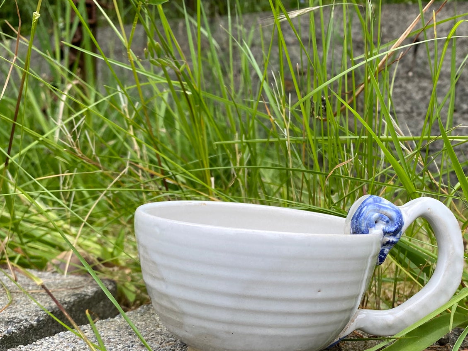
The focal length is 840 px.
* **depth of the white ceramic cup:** 13.4 inches
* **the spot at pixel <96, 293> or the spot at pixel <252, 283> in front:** the spot at pixel <252, 283>
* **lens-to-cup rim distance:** 15.2 inches
